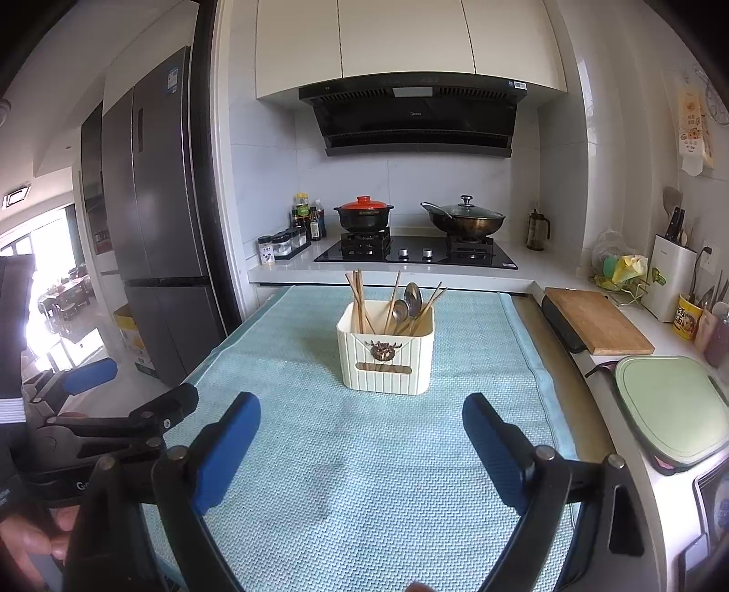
how far away is the wooden cutting board @ column 596, row 321 from the camera in this shot
=> 49.6 centimetres
Check whether pixel column 249, row 384 lies at a greater depth than pixel column 279, row 526. (yes/no)
=> Yes
Need depth of pixel column 389, row 269 from the camera.
=> 91.6 centimetres
Pick the nearer of pixel column 279, row 475 and pixel column 320, row 517.
=> Pixel column 320, row 517
the depth at pixel column 438, row 275?
=> 86.0 centimetres
Measure how far pixel column 279, row 475 and the wooden cutting board @ column 596, row 321 are from each other.
=> 73.5 centimetres
what depth is pixel column 554, row 153 at
=> 85.7 centimetres
